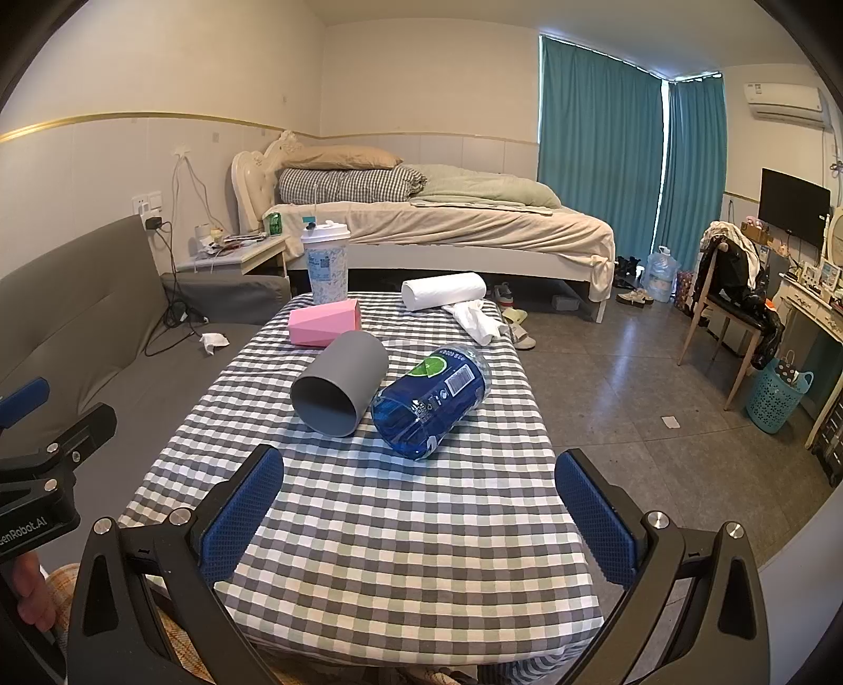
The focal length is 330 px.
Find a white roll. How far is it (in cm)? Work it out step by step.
Position in the image: (437, 291)
Opposite edges: (402, 297), (484, 281)
Apparent size = √((484 − 402)² + (297 − 281)²) = 84 px
True size ≈ 14.9 cm
Distance = focal length × true size ÷ apparent size = 330 × 14.9 ÷ 84 = 58.5 cm
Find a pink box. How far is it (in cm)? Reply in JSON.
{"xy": [314, 326], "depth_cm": 41.6}
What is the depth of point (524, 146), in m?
2.57
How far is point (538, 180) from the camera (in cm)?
273.7
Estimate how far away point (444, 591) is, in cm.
17.2
